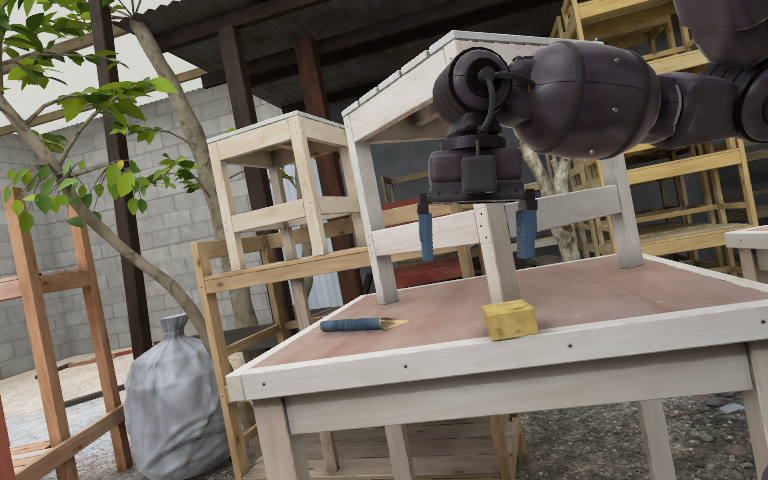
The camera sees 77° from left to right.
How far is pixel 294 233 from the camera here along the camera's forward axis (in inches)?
69.93

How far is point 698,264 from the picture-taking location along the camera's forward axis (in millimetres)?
3050

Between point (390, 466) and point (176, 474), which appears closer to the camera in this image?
point (390, 466)

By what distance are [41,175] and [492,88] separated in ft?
4.83

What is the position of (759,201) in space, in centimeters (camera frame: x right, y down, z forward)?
(298.1, -30.6, 383.8)

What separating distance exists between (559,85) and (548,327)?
259 mm

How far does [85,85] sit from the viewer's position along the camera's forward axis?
521.1 centimetres

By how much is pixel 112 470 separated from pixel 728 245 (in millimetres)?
2453

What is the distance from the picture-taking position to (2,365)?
5.59 m

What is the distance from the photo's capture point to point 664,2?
8.649ft

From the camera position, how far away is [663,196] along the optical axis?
348.8 centimetres

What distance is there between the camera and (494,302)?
69.1 cm

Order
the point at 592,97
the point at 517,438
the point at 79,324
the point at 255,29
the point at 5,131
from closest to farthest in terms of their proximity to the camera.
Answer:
the point at 592,97
the point at 517,438
the point at 255,29
the point at 5,131
the point at 79,324

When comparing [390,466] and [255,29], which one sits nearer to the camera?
[390,466]

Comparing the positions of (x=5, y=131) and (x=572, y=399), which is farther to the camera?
(x=5, y=131)

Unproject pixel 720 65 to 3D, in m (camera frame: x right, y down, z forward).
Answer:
(0.394, -0.204, 0.566)

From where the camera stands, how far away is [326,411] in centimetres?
60.9

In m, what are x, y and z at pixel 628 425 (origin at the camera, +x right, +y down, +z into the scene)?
(0.837, 0.635, 1.654)

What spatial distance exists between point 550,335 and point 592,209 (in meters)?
0.36

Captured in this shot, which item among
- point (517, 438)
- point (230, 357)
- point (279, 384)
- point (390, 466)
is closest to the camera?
point (279, 384)

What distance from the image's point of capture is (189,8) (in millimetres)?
2620

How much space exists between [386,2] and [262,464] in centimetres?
264.6

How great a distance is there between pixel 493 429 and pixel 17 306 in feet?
21.90
